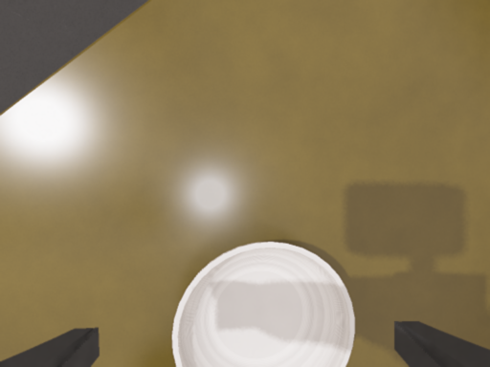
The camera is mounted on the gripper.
Input: My camera shows the spot at pixel (412, 107); should I move up or down in this frame to point straight at it? Tell me briefly.
Output: Direction: up.
Input: My camera shows the spot at pixel (202, 186); should I move up or down in this frame to point straight at it? Tell me briefly.
Output: Direction: up.
Input: What is the forward (approach-axis) distance from the jaw tips to the bowl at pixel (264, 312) (centimetres)? Tell me briefly.
Output: About 11.2 centimetres, forward only.
Input: L/R offset to the bowl from the tips (centimetres)? Tell me briefly.
Output: From here, 1.3 centimetres right.
Input: How far does the TCP still need to travel forward to reach the level of the spot at pixel (265, 324) (centimetres)? Tell me briefly.
Output: 11.2 centimetres ahead.
Input: Can you confirm the spot at pixel (202, 186) lies to the right of the end effector? Yes or no?
Output: no
